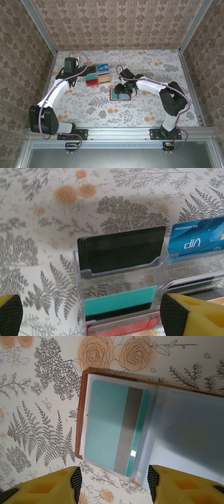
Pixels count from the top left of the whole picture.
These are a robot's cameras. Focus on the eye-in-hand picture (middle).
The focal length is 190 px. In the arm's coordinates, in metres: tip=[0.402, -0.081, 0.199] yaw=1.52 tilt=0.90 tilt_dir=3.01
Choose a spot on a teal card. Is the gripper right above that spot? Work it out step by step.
Teal card: at (121, 300)
Spot straight below the gripper: (78, 315)
Offset right in the picture ≈ 0.047 m
Offset up in the picture ≈ 0.013 m
Picture right, in the arm's axes = (cos(yaw), sin(yaw)) = (cos(1.52), sin(1.52)) = (0.051, 0.999)
Picture up, in the arm's axes = (-sin(yaw), cos(yaw)) = (-0.999, 0.051)
Move = offset right * picture right + offset up * picture up = 0.047 * (0.051, 0.999) + 0.013 * (-0.999, 0.051) = (-0.011, 0.048) m
Target = tip + move = (0.402, -0.081) + (-0.011, 0.048) = (0.391, -0.033) m
Length of the move = sqrt((-0.011)^2 + 0.048^2) = 0.049 m
Lined up (within 0.02 m)? 0.049 >= 0.02, so no
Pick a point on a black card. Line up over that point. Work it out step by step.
Black card: at (121, 249)
Spot straight below the gripper: (78, 315)
Offset right in the picture ≈ 0.040 m
Offset up in the picture ≈ 0.059 m
Picture right, in the arm's axes = (cos(yaw), sin(yaw)) = (cos(1.52), sin(1.52)) = (0.051, 0.999)
Picture up, in the arm's axes = (-sin(yaw), cos(yaw)) = (-0.999, 0.051)
Move = offset right * picture right + offset up * picture up = 0.040 * (0.051, 0.999) + 0.059 * (-0.999, 0.051) = (-0.057, 0.043) m
Target = tip + move = (0.402, -0.081) + (-0.057, 0.043) = (0.345, -0.038) m
Length of the move = sqrt((-0.057)^2 + 0.043^2) = 0.071 m
Lined up before moving (within 0.02 m)? 0.071 >= 0.02, so no
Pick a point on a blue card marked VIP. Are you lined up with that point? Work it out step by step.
Blue card marked VIP: at (203, 239)
Spot straight below the gripper: (78, 315)
Offset right in the picture ≈ 0.142 m
Offset up in the picture ≈ 0.077 m
Picture right, in the arm's axes = (cos(yaw), sin(yaw)) = (cos(1.52), sin(1.52)) = (0.051, 0.999)
Picture up, in the arm's axes = (-sin(yaw), cos(yaw)) = (-0.999, 0.051)
Move = offset right * picture right + offset up * picture up = 0.142 * (0.051, 0.999) + 0.077 * (-0.999, 0.051) = (-0.070, 0.146) m
Target = tip + move = (0.402, -0.081) + (-0.070, 0.146) = (0.332, 0.065) m
Length of the move = sqrt((-0.070)^2 + 0.146^2) = 0.162 m
Lined up (within 0.02 m)? 0.162 >= 0.02, so no
